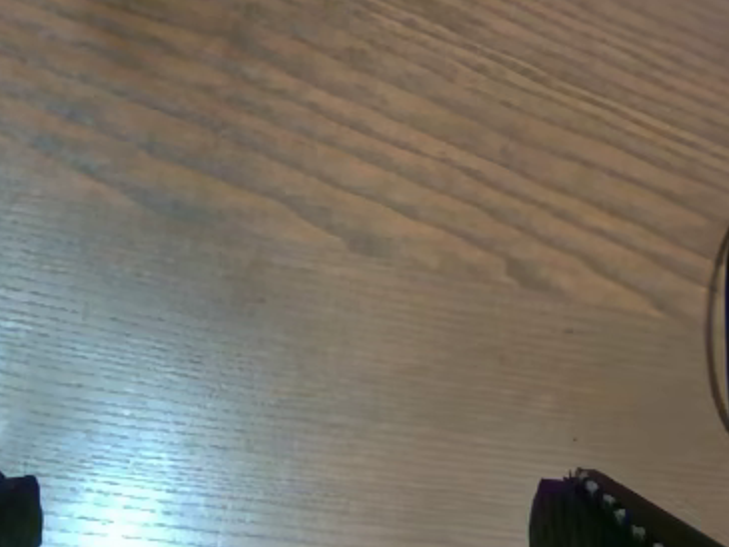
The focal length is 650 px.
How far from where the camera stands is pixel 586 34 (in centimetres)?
29.6

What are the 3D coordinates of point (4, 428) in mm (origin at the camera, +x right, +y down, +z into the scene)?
(-144, 62, 243)

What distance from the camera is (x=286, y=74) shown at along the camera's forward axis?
25.1 cm

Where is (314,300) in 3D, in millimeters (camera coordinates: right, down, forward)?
(-22, 12, 280)

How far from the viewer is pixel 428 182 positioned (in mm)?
286

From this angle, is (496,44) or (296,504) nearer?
(496,44)

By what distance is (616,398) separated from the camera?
0.36m

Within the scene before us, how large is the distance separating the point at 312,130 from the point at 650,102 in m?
0.17

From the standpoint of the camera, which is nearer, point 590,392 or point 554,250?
point 554,250

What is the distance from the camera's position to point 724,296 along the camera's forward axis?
36.9 centimetres

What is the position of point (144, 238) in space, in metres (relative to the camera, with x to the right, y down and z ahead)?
(-0.086, -0.014, 0.246)

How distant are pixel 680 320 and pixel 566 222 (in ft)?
0.32

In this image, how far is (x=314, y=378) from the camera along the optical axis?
11.40 inches

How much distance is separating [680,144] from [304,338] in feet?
0.67

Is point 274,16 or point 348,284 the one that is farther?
point 348,284

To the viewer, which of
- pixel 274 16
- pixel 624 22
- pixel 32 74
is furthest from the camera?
pixel 624 22

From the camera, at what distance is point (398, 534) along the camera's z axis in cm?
33.0

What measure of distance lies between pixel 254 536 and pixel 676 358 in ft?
0.79

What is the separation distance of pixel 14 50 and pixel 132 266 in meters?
0.09

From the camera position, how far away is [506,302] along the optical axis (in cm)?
31.7

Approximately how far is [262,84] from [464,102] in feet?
0.29

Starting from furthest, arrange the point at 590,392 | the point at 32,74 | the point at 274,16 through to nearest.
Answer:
the point at 590,392 > the point at 274,16 > the point at 32,74

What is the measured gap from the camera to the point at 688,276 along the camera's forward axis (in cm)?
35.6
